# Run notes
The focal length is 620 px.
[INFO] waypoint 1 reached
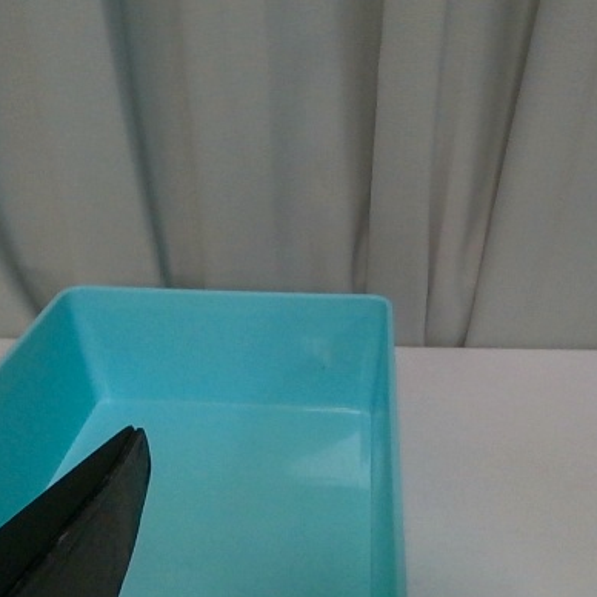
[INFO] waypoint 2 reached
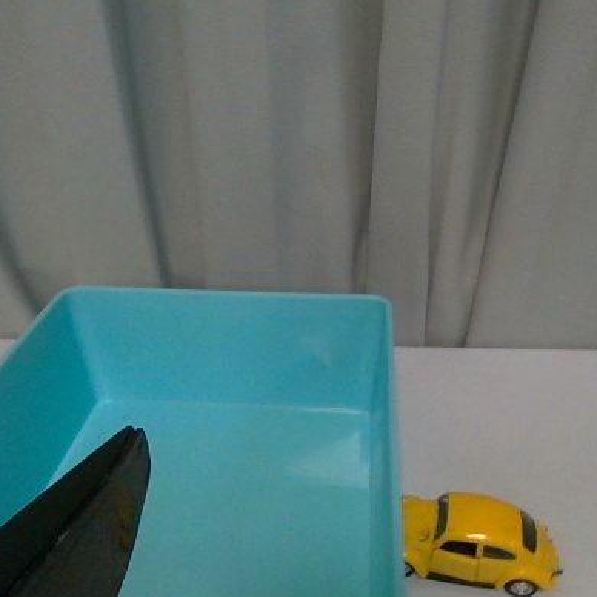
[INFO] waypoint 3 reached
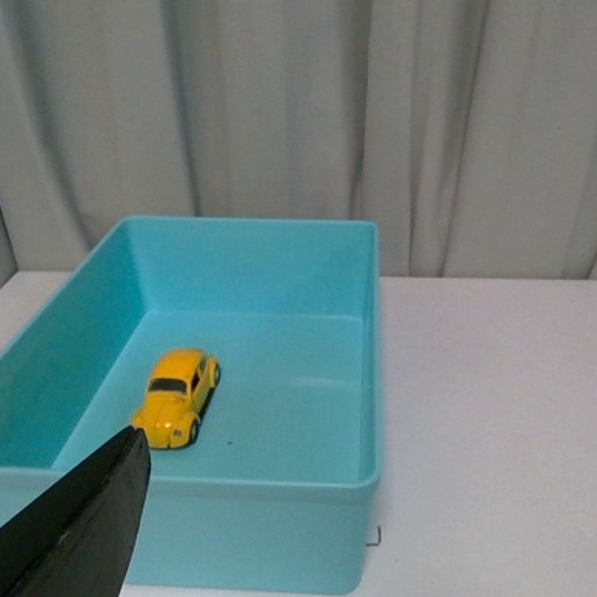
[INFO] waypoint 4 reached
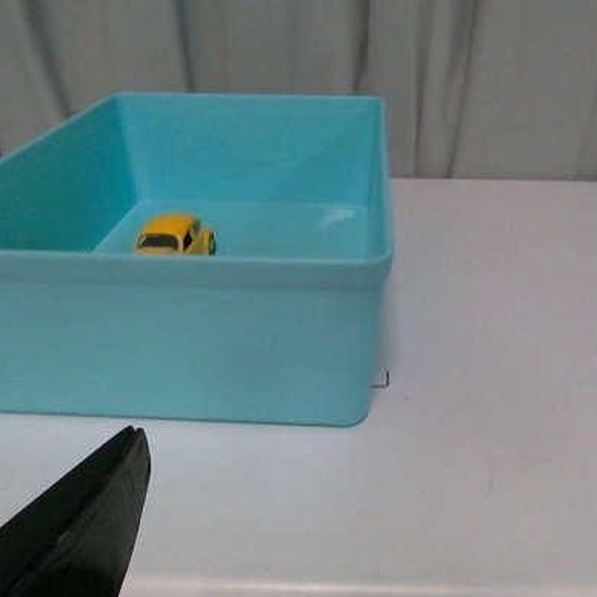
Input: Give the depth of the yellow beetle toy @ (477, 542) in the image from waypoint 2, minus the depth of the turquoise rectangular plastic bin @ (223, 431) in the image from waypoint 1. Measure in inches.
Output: -4.6 inches
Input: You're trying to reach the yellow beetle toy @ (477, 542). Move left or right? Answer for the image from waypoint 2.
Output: right
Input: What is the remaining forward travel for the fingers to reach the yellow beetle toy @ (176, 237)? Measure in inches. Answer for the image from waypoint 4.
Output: 13.7 inches
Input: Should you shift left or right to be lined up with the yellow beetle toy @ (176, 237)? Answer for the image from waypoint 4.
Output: left
